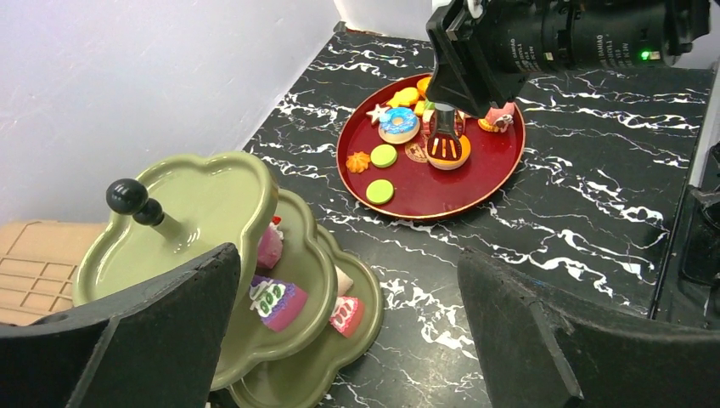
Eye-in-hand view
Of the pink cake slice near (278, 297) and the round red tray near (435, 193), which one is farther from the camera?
The round red tray sits farther back.
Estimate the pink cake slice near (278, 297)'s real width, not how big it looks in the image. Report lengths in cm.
Around 5.1 cm across.
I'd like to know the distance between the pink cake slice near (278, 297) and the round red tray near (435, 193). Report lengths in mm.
The distance is about 301 mm.
